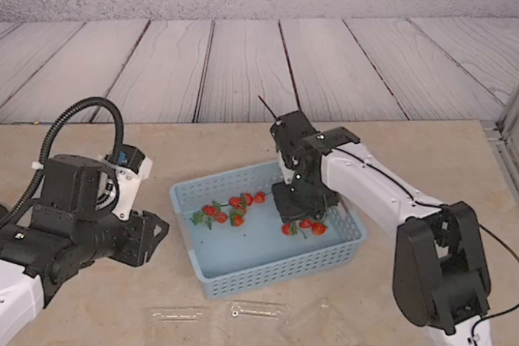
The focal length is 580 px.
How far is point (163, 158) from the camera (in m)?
1.19
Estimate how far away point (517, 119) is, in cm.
122.6
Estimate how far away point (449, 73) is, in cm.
117.6
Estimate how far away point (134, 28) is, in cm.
110.0
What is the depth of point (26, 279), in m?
0.54
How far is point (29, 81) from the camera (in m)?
1.18
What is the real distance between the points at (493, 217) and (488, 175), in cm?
10.5
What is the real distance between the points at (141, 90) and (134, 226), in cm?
53.5
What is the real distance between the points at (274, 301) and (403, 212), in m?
0.37
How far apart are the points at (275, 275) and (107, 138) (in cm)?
48.5
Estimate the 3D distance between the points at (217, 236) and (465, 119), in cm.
62.6
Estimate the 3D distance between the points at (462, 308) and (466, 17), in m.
0.64
